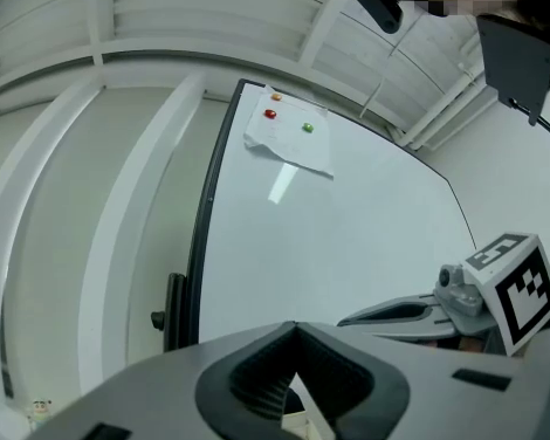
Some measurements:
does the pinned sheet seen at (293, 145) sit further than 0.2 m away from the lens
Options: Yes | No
Yes
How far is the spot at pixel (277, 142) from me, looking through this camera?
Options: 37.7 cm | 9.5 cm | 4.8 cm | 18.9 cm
37.7 cm
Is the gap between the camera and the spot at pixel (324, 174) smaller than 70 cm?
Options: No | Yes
Yes
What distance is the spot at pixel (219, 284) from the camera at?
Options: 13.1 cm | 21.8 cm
21.8 cm
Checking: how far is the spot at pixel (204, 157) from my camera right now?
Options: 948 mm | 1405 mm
948 mm
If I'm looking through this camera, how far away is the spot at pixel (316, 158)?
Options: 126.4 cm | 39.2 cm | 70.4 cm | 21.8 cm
39.2 cm
